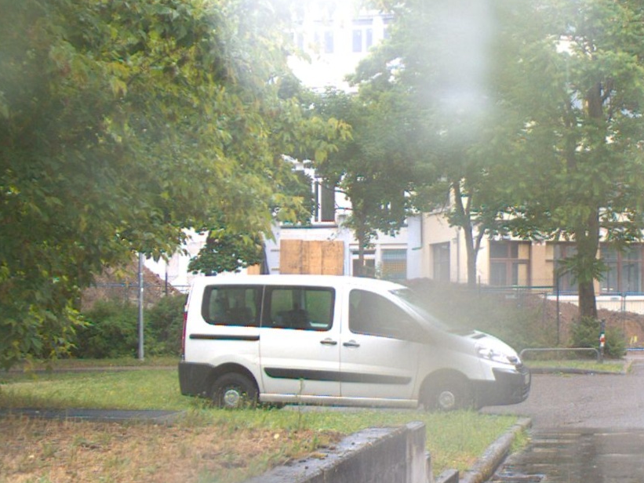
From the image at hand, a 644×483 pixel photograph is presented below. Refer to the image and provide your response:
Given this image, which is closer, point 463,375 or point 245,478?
point 245,478

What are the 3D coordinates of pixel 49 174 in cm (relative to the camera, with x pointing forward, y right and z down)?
(784, -165, -38)

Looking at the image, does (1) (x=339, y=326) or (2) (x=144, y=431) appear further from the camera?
(1) (x=339, y=326)

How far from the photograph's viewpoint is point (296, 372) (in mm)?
17150

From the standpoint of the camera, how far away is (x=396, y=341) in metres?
16.8

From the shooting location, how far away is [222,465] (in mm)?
5914

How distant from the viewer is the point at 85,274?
957cm

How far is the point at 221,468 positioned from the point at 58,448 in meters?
1.15

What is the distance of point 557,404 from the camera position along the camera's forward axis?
62.3ft

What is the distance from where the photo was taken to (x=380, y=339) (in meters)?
16.9

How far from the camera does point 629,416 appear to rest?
16.9m

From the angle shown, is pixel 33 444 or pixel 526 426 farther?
pixel 526 426

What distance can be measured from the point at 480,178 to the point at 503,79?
4439 millimetres

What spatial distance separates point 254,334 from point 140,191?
8752 mm

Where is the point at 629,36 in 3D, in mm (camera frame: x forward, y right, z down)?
(31325, 7649, -4878)

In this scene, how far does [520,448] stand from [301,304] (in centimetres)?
585

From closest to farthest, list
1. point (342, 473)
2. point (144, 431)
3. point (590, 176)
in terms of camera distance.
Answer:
point (342, 473) < point (144, 431) < point (590, 176)

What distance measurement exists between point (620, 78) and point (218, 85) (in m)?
24.1

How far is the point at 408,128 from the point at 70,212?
88.8 ft

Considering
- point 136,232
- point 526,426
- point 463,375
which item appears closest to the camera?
point 136,232

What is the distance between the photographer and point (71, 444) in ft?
23.0

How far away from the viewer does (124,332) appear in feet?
106

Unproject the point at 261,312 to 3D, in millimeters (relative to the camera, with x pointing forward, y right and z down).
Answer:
(17524, -825, 932)
